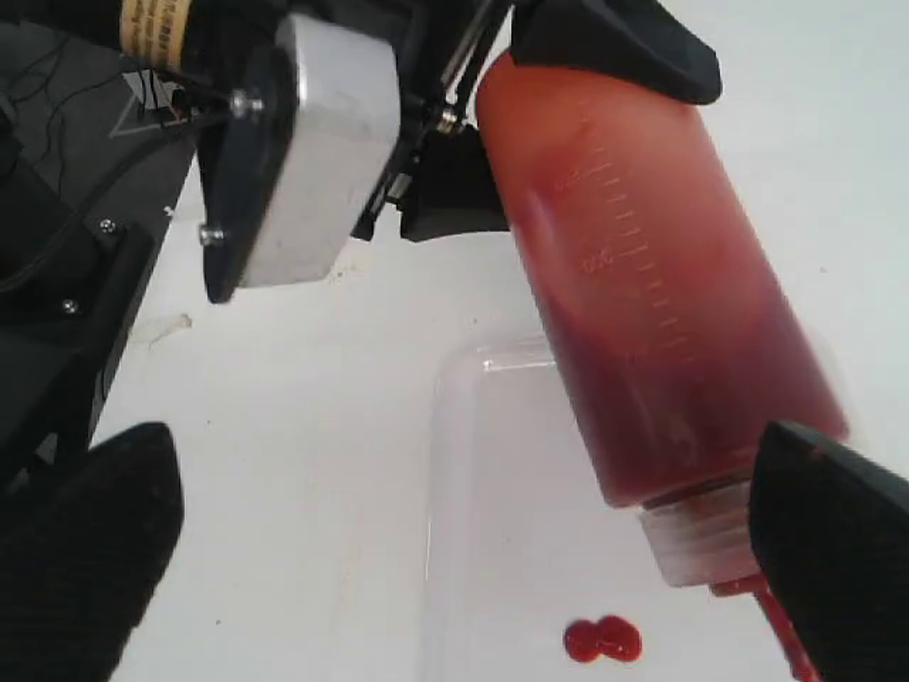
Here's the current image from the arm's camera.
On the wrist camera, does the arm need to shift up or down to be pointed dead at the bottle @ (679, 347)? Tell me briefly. Up.
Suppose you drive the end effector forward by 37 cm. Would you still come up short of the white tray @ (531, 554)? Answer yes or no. No.
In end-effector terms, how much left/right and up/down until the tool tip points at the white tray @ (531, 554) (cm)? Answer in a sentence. I'd say 3.6 cm right and 14.0 cm down.
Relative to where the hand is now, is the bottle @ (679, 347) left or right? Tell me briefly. right
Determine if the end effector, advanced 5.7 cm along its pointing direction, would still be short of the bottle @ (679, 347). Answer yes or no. No.
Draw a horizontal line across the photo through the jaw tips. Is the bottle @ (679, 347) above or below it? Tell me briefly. The bottle @ (679, 347) appears above the jaw tips in the photo.
